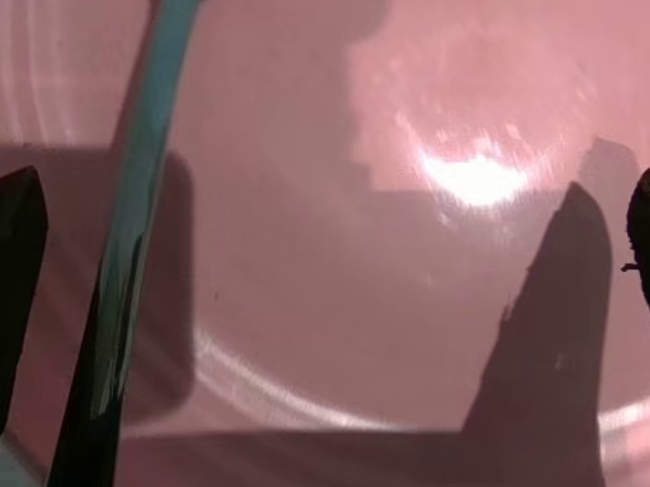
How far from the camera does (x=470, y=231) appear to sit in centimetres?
13.5

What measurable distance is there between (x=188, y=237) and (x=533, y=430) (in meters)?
0.064

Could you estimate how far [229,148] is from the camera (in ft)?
0.422

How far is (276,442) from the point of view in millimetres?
126

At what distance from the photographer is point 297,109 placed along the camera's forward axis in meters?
0.130

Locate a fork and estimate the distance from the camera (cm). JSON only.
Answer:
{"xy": [178, 34], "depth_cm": 12.5}

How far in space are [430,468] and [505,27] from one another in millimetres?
72

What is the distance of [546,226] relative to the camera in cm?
13.7

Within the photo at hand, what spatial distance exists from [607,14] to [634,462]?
0.242 feet

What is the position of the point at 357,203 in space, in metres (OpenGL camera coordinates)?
(0.005, 0.007, -0.131)

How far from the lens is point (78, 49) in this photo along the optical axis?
0.412 ft

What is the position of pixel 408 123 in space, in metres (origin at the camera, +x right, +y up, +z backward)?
(0.013, 0.019, -0.133)

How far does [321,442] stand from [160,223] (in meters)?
0.043

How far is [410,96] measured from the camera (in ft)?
0.435

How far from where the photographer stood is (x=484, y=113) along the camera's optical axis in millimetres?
134
